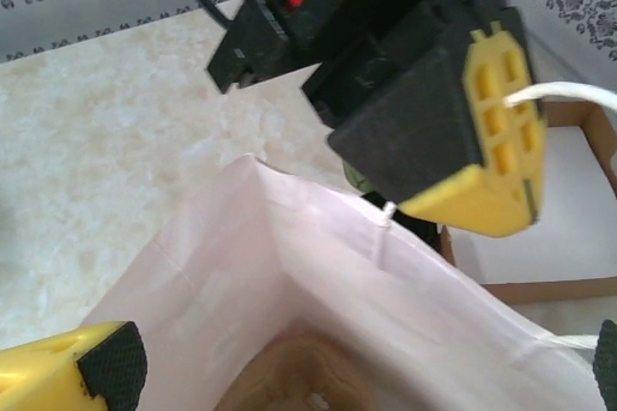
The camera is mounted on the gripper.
### Horizontal alignment with the brown pulp carrier at (297, 402) requires moving which way, left or right?
Left.

### How far forward of the tool tip is the brown pulp carrier at (297, 402), along the tool axis?
0.186 meters.

### Am I supposed to move up or down in my camera frame to point at the brown pulp carrier at (297, 402)?
Down.

